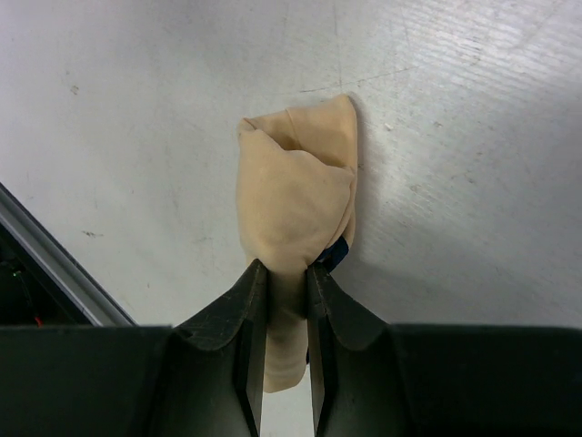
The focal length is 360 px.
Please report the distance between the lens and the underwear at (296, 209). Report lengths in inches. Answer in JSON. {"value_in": 5.1}
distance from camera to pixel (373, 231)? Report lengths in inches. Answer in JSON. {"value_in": 6.0}
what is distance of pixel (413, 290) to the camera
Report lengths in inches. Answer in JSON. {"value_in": 5.8}
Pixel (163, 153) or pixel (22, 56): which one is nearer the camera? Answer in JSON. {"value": "pixel (163, 153)"}
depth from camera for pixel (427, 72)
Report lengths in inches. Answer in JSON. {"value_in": 5.0}
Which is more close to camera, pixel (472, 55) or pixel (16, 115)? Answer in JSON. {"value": "pixel (472, 55)"}
